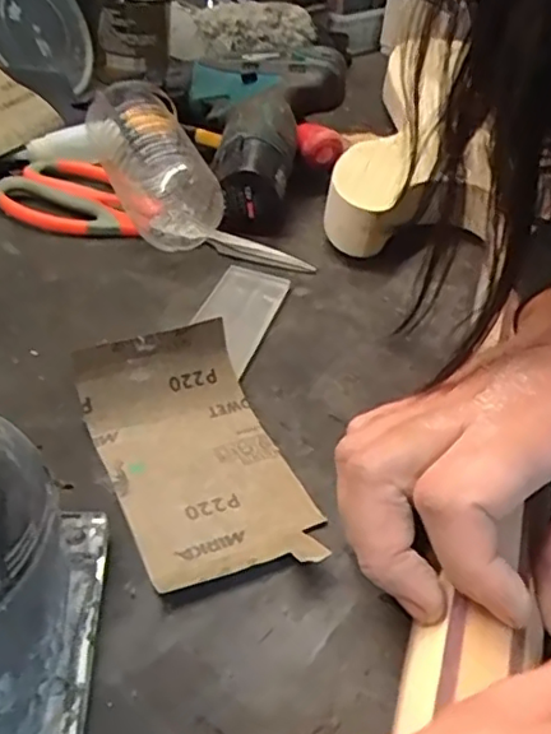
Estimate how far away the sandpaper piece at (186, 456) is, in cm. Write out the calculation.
Opposite edges: (142, 336), (240, 572)
Physical span ≈ 10.4 cm
Apparent span = √((240 - 142)² + (572 - 336)²) = 256 px
Focal length ≈ 710 px
Distance = focal length × physical span / apparent span = 710 × 10.4 / 256 = 28.8 cm
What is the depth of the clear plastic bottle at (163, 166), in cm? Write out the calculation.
Opposite edges: (107, 86), (201, 244)
Physical span ≈ 11.4 cm
Apparent span = √((201 - 107)² + (244 - 86)²) = 184 px
Distance = focal length × physical span / apparent span = 710 × 11.4 / 184 = 44.0 cm
